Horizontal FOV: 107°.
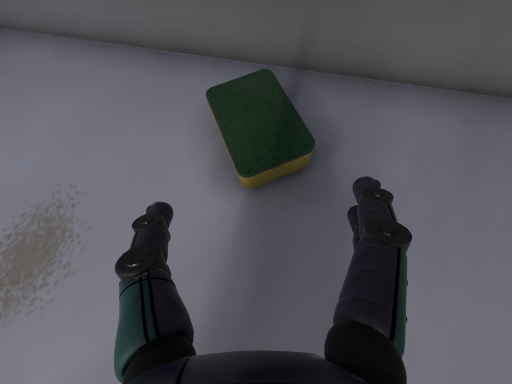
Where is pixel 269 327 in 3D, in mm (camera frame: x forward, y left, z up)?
(132, -9, -95)

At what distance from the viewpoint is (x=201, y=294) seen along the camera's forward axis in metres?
0.142

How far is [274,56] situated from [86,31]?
25.3 cm

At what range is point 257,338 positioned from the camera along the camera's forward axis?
0.130 m

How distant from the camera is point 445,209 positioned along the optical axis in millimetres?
152

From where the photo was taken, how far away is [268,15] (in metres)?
0.177

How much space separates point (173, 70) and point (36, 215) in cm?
20.3

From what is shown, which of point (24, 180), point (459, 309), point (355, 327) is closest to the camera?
point (355, 327)

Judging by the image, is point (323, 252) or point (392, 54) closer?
point (323, 252)

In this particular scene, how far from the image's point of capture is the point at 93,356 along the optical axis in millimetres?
133

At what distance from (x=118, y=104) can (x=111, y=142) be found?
5.1 cm

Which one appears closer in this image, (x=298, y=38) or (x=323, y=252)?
(x=323, y=252)

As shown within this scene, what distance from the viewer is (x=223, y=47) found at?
21.8cm

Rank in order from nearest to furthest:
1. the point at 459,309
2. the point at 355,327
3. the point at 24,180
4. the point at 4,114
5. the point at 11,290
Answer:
the point at 355,327
the point at 459,309
the point at 11,290
the point at 24,180
the point at 4,114

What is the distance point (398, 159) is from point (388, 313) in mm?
177

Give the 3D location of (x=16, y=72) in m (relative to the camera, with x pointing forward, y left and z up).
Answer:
(0.244, 0.309, 0.154)

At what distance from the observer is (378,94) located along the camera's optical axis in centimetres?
19.5

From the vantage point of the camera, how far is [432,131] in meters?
0.177

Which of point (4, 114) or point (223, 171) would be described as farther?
point (4, 114)

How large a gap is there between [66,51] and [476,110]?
48.2cm

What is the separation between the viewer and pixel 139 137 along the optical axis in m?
0.196

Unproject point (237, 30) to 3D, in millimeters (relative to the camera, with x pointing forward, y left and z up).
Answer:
(197, 19, 168)

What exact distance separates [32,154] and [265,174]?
246mm
